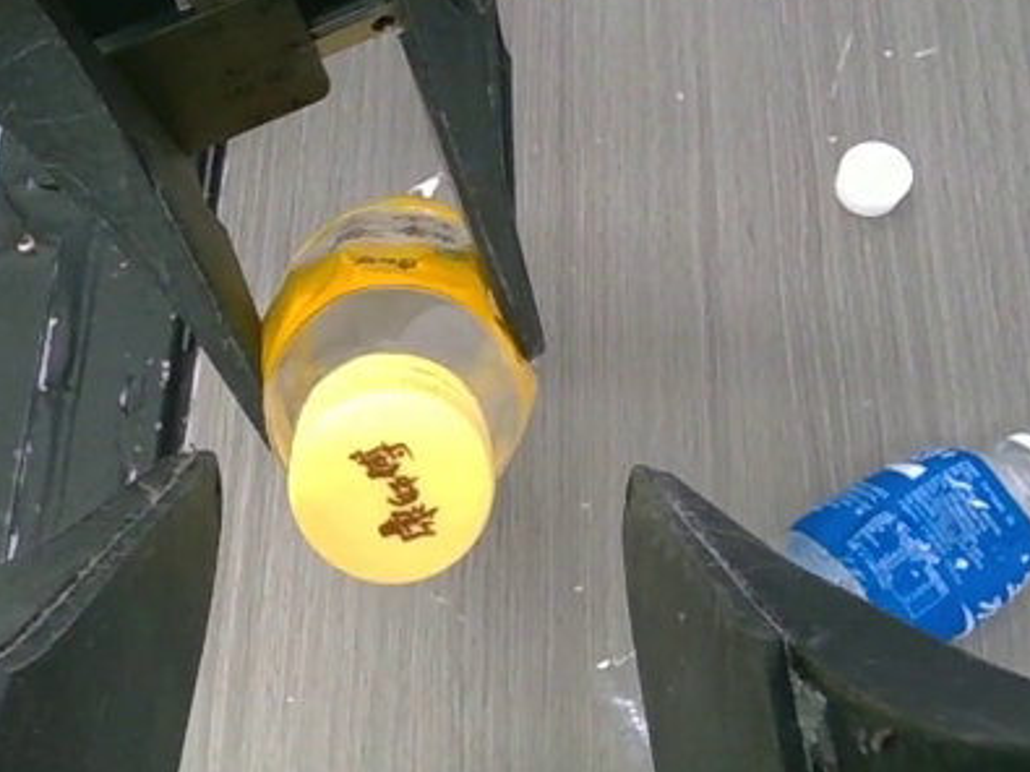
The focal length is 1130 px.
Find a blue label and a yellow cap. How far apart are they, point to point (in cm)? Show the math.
Blue label: pixel (932, 538), depth: about 40.0 cm
Yellow cap: pixel (395, 462), depth: about 15.9 cm
Offset in the image plane: about 18.9 cm
Depth offset = 40.0 - 15.9 = 24.1 cm
Straight-line distance = sqrt(offset in the image plane^2 + depth offset^2) = sqrt(18.9^2 + 24.1^2) = 30.6 cm
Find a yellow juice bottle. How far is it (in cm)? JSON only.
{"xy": [402, 384], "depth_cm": 16.0}
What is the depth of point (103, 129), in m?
0.207
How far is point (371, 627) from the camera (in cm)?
46.3
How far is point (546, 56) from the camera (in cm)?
55.2
